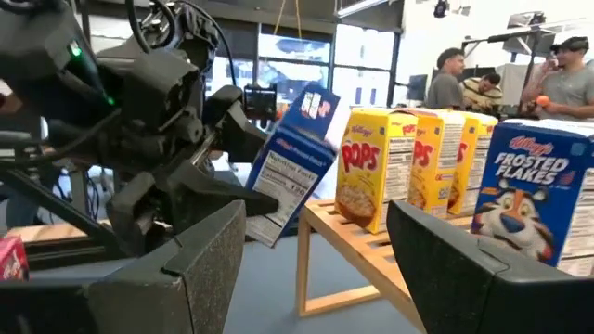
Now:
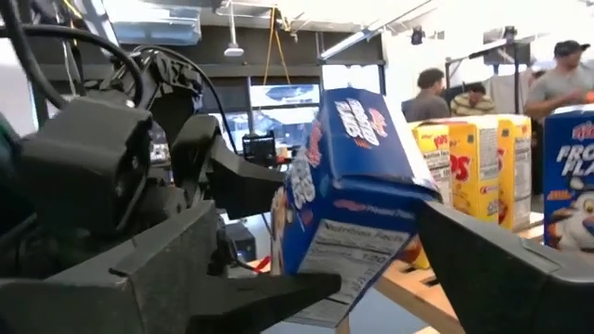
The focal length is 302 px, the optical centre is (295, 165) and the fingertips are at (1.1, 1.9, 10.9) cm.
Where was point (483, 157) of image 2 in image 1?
[444, 148]
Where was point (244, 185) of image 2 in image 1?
[244, 138]
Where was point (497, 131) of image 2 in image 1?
[462, 127]
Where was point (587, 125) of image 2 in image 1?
[521, 138]
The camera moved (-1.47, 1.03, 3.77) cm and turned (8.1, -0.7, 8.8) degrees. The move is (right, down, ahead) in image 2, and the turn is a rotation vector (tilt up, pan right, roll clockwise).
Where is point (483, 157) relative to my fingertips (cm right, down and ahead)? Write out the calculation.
Match in image 1: (444, 148)
Lens distortion: small
Without the rotation = (444, 148) rotated by (-8.1, 0.7, -8.8) degrees = (447, 168)
Shift in x = 447 − 483 = -36 px
Pixels from centre = 447 − 295 = 152 px
Depth = (focal length × move right − pixels from centre × move ahead) ÷ shift = (302 × (-1.47) − 152 × 3.77) ÷ (-36) = (-443.94 − 573.04) ÷ (-36) = -1016.98 ÷ (-36) = 28.2 cm
Right of the camera ≈ 17.7 cm
Down from the camera ≈ -0.7 cm
Offset = (right, down, depth) − fingertips = (17.7, -0.7, 28.2) − (1.1, 1.9, 10.9) = (16.6, -2.6, 17.3) cm
Would the fingertips close on that exact spot? no
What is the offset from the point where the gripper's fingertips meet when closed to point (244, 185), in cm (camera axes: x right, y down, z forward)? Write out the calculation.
Match in image 1: (244, 138)
Lens distortion: small
Without the rotation = (244, 138) rotated by (-8.1, 0.7, -8.8) degrees = (248, 188)
Shift in x = 248 − 244 = 4 px, too small to triangulate
Estimated depth ≈ 18.9 cm
Right of the camera = (x − centre x) × depth ÷ focal length = (244 − 295) × 18.9 ÷ 302 = -3.2 cm
Down from the camera = (y − centre y) × depth ÷ focal length = (185 − 165) × 18.9 ÷ 302 = 1.3 cm
Offset = (right, down, depth) − fingertips = (-3.2, 1.3, 18.9) − (1.1, 1.9, 10.9) = (-4.3, -0.6, 8.0) cm
Would the fingertips close on that exact spot? no
